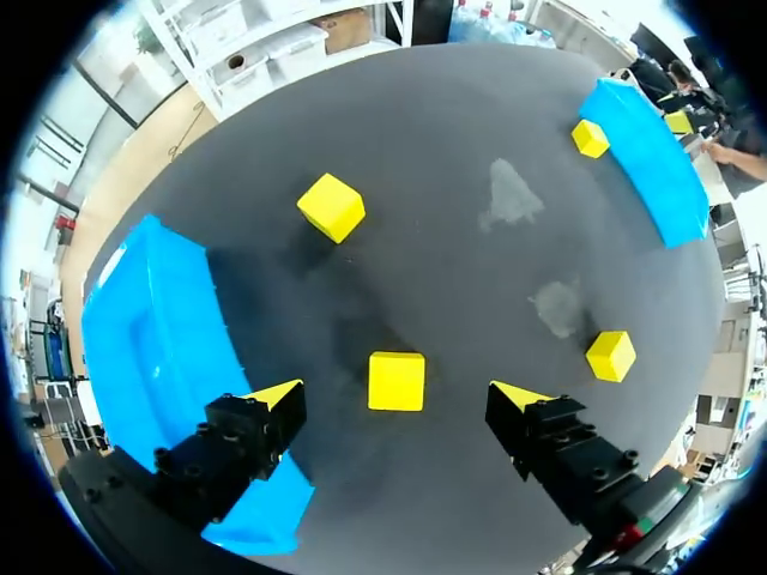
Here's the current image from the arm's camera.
> the yellow cube, width
30 mm
> Camera distance of the yellow cube?
130 mm
